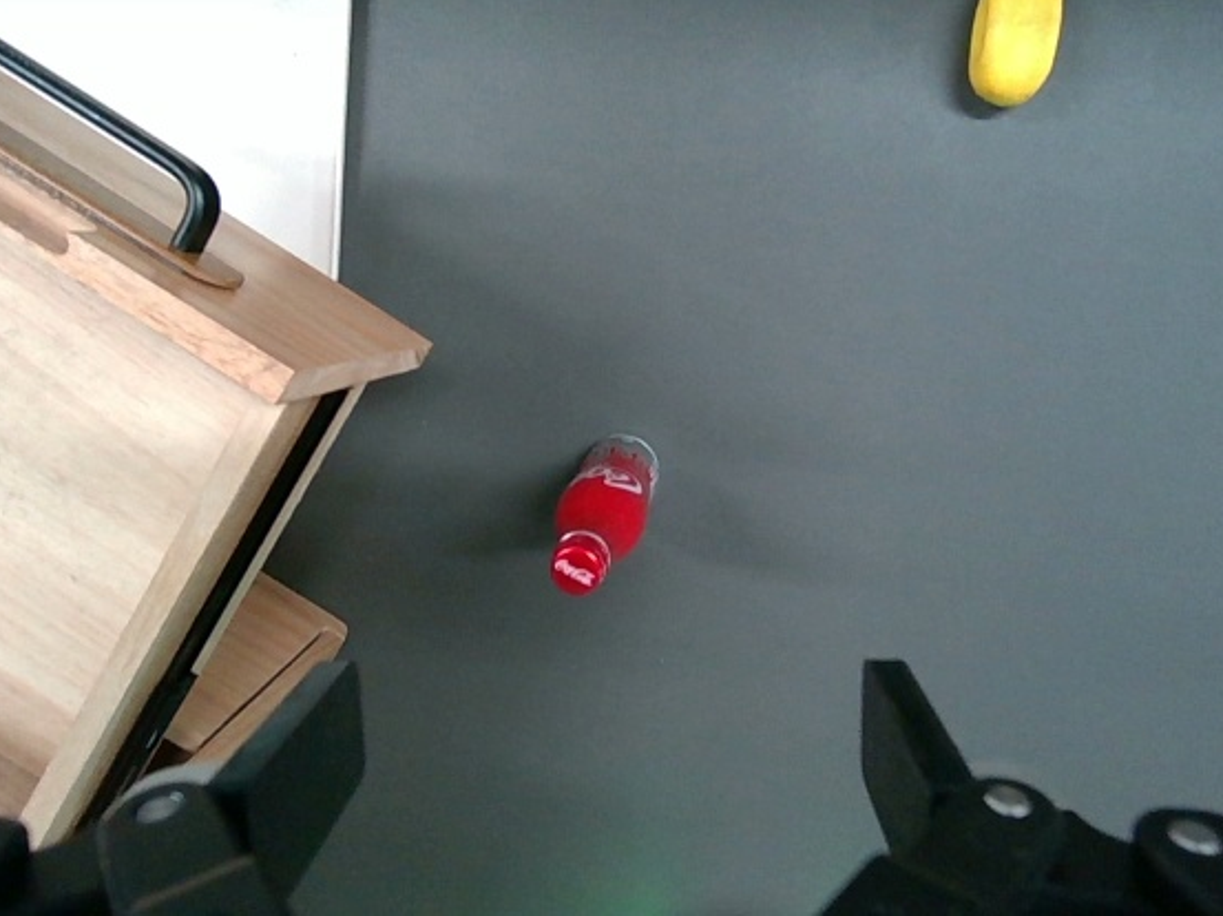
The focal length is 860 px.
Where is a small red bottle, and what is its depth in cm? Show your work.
Position in the image: (604, 507)
Endpoints: (565, 496), (642, 534)
Size in pixels = √((642 − 565)² + (534 − 496)²) = 86 px
True size ≈ 5.0 cm
Depth = focal length × true size ÷ size in pixels = 860 × 5.0 ÷ 86 = 50.0 cm
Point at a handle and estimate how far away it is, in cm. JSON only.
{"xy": [200, 195], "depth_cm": 32.7}
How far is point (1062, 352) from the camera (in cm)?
58.6
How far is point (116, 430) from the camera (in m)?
0.41
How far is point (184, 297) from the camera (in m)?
0.30
